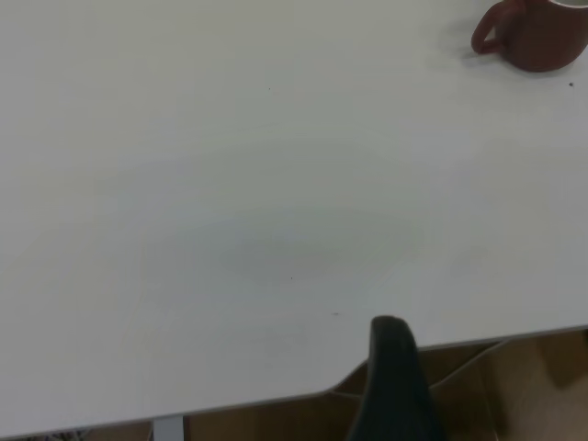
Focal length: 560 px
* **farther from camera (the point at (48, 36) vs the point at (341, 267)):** the point at (48, 36)
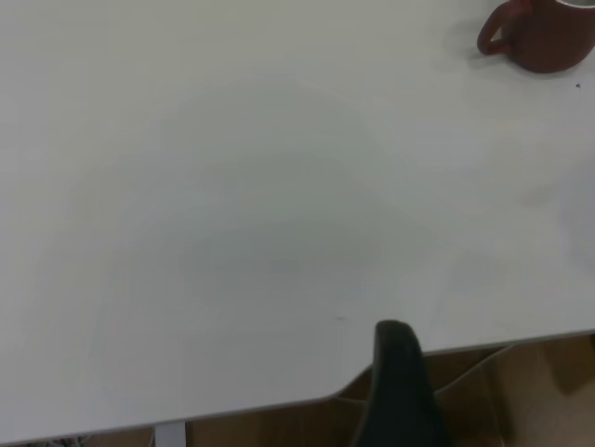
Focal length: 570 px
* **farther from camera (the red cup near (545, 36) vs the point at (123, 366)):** the red cup near (545, 36)
